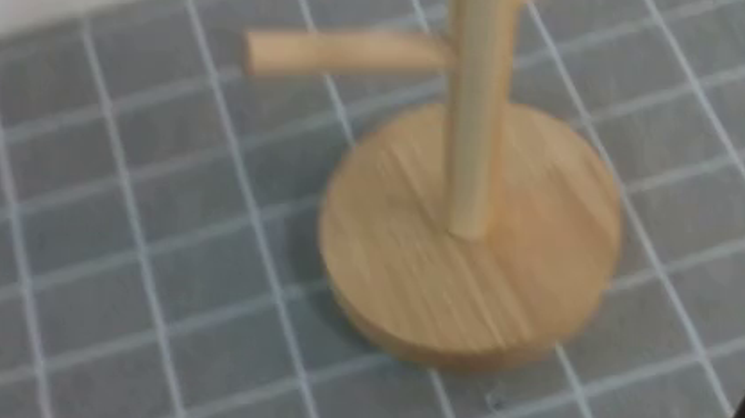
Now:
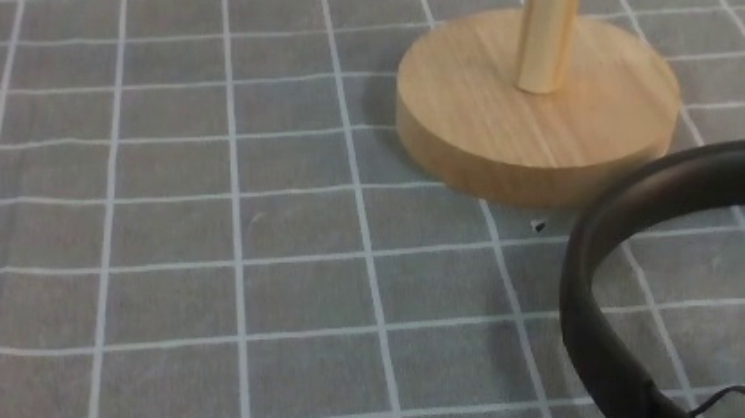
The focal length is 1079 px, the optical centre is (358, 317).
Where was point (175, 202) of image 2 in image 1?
out of view
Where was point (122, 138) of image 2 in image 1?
[47, 360]
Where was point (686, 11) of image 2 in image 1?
[612, 33]
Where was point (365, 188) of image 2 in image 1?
[311, 380]
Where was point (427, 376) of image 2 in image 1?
out of view
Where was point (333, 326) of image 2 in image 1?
out of view
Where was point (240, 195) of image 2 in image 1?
out of view
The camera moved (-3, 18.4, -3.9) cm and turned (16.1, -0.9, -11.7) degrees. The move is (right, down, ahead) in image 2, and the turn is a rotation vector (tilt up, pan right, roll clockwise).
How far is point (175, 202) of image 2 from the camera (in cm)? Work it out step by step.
In image 1: out of view, so can't triangulate
Depth: about 42.0 cm
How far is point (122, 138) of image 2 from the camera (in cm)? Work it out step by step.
In image 1: (47, 360)
Lens distortion: small
With the camera's turn undone = (47, 360) rotated by (-16.1, 0.9, 11.7) degrees = (18, 606)
Shift in y = 606 - 138 = 468 px
Pixels from centre = 606 - 317 = 289 px
Depth = (focal length * move down - pixels from centre * move ahead) / shift = (1079 * 18.4 - 289 * (-3.9)) / 468 = (19853.6 - (-1127.1)) / 468 = 20980.7 / 468 = 44.8 cm
